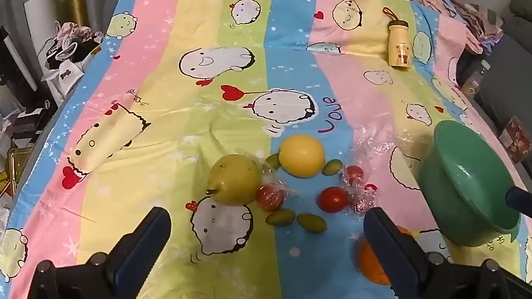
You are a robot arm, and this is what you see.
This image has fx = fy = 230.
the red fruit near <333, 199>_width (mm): 36
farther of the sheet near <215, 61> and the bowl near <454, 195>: sheet
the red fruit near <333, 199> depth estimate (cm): 25.1
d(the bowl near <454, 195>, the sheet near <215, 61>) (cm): 48.7
